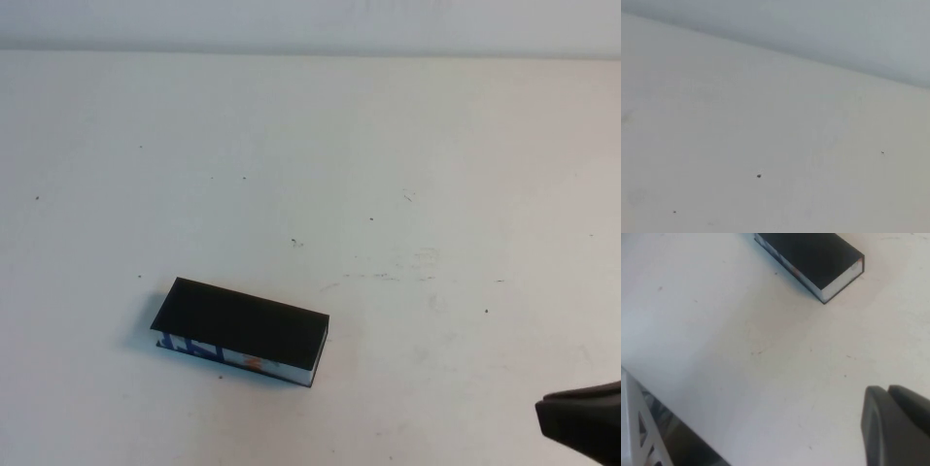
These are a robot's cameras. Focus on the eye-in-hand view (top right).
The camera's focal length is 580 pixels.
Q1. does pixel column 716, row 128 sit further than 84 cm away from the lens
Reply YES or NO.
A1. NO

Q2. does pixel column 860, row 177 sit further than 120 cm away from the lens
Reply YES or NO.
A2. NO

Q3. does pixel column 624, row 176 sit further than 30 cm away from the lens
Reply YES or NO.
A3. YES

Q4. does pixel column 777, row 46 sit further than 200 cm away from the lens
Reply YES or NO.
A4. NO

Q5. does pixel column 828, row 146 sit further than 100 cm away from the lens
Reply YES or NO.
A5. NO

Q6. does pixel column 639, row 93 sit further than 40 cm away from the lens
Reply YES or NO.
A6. YES

